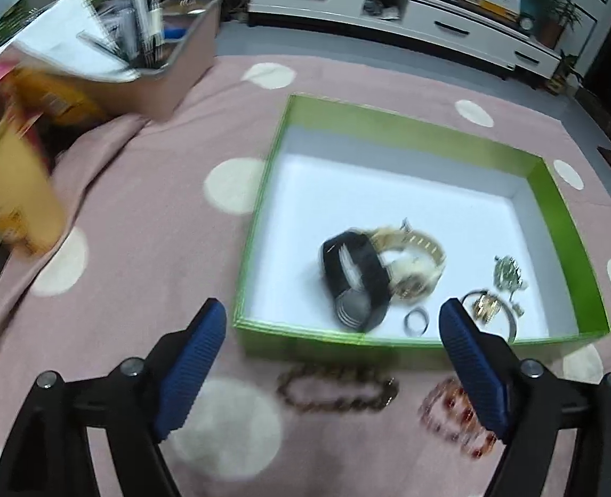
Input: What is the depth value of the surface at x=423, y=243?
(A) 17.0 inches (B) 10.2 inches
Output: (B) 10.2 inches
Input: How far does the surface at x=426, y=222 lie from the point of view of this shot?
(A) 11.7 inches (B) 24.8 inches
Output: (A) 11.7 inches
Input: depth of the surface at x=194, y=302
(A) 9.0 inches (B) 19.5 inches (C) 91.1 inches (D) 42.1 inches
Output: (A) 9.0 inches
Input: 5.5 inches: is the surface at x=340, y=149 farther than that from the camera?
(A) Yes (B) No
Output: (A) Yes
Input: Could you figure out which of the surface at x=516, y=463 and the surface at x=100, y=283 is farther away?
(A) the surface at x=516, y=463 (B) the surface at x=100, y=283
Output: (B) the surface at x=100, y=283
